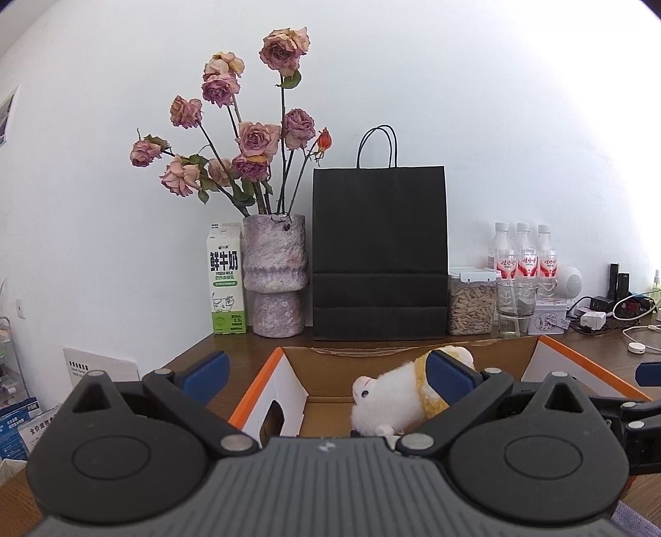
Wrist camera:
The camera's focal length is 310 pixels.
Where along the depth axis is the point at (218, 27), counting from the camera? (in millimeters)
626 millimeters
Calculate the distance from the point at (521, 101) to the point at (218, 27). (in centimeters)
84.7 centimeters
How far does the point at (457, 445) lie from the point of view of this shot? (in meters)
0.055 meters
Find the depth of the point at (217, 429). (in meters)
0.063 meters
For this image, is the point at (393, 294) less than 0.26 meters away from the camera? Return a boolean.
false
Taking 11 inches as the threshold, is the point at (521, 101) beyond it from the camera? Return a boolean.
true
